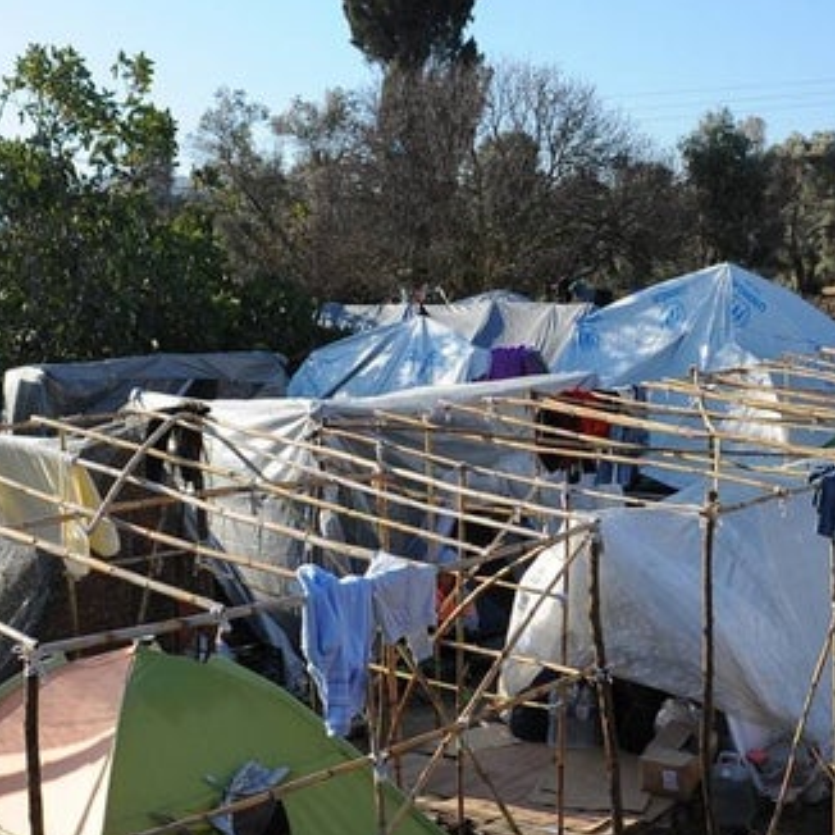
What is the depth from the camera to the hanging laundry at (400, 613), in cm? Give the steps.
Opposite edges: (415, 560), (416, 660)
Real size across the view ≈ 36.1 cm
Size in the image = √((416 - 415)² + (660 - 560)²) = 100 px
Focal length ≈ 1350 px
Distance from the camera = focal length × real size / size in the image = 1350 × 36.1 / 100 = 487.4 cm
